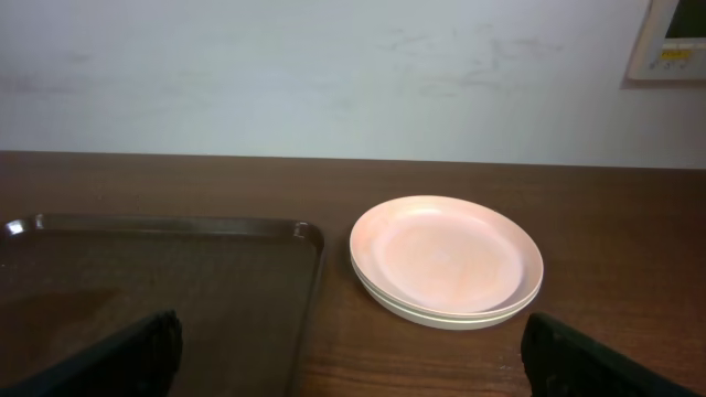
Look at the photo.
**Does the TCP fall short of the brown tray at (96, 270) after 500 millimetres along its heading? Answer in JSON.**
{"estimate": false}

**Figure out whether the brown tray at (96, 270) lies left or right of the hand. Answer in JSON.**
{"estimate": "left"}

